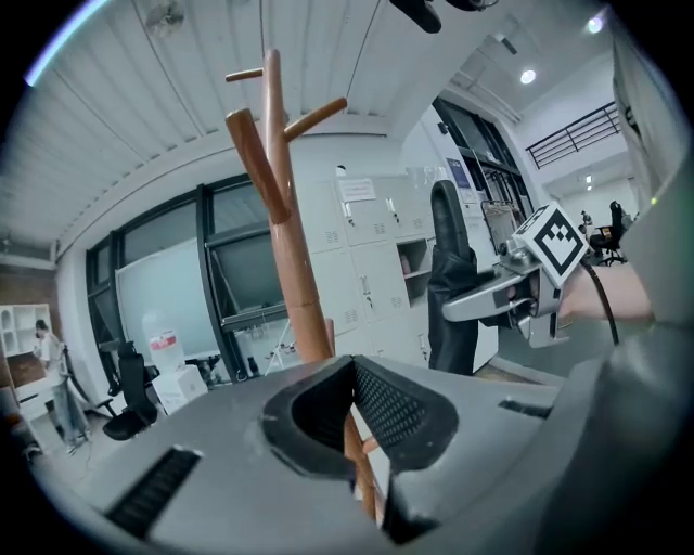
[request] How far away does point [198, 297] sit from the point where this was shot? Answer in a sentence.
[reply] From where the picture was taken, point [198, 297] is about 135.5 centimetres away.
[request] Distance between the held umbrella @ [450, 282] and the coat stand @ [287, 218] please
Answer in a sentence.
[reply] Measured in 3D, the distance from the held umbrella @ [450, 282] to the coat stand @ [287, 218] is 18.9 centimetres.
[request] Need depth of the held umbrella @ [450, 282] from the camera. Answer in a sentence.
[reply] The camera is separated from the held umbrella @ [450, 282] by 17.5 centimetres.
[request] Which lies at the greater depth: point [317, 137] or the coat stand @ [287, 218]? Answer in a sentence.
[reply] Comparing point [317, 137] with the coat stand @ [287, 218], the object at greater depth is point [317, 137].
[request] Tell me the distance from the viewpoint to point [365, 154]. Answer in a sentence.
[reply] Measured from the camera, point [365, 154] is 148.0 centimetres away.
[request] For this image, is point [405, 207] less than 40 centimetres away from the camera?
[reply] no
